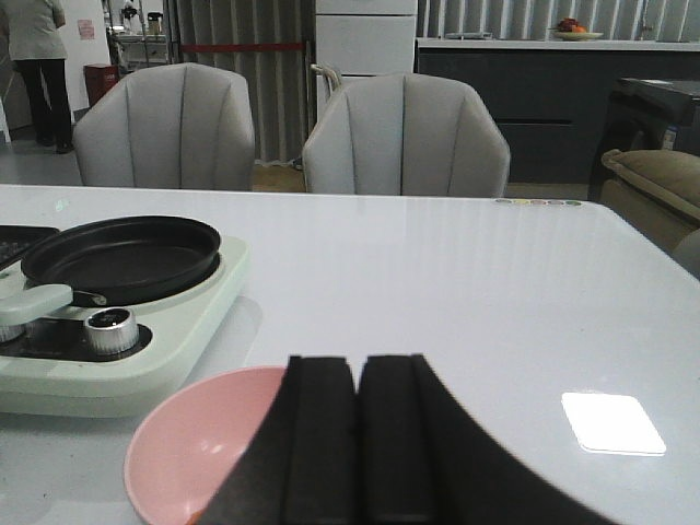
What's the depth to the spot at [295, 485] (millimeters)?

About 75 millimeters.

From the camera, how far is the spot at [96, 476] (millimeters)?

About 340 millimeters.

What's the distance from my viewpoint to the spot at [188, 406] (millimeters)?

About 329 millimeters.

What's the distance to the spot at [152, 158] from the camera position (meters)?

About 1.232 meters.

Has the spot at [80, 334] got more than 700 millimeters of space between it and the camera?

Nope.

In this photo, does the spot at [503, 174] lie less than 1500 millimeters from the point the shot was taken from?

Yep.

